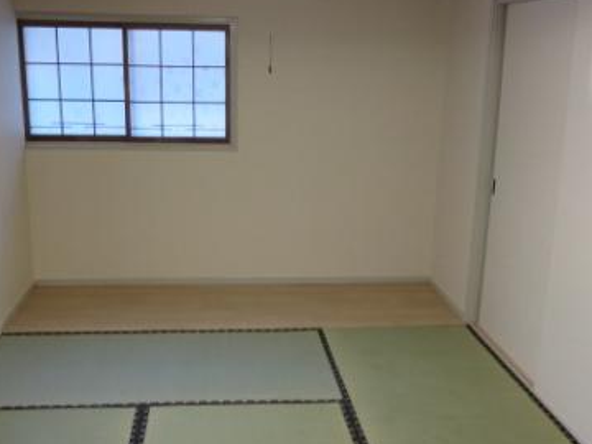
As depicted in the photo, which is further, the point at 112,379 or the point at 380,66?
the point at 380,66

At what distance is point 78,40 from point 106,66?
27 centimetres

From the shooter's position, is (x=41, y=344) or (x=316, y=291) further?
(x=316, y=291)

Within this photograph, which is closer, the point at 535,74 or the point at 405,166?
the point at 535,74

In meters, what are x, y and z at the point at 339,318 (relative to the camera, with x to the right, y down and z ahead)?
(0.32, 0.70, 5.02)

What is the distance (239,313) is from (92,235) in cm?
140

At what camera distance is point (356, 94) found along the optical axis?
546 cm

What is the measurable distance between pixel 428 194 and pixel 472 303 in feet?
3.72

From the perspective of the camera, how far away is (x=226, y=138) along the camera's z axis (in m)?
5.49

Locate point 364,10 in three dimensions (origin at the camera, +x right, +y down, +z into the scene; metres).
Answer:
(0.52, -1.60, 5.32)

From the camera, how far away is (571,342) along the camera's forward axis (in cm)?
343

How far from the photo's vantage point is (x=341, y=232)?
572 cm

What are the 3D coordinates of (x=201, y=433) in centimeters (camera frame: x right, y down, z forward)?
(-46, 103, 335)

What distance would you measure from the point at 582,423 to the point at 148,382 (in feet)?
7.48

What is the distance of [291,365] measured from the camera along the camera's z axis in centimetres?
415

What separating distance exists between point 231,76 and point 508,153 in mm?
2196

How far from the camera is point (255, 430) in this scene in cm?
340

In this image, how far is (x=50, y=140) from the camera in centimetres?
535

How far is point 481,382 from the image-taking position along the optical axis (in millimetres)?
3978

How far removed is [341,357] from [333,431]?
3.04 feet

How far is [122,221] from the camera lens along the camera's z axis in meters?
5.52
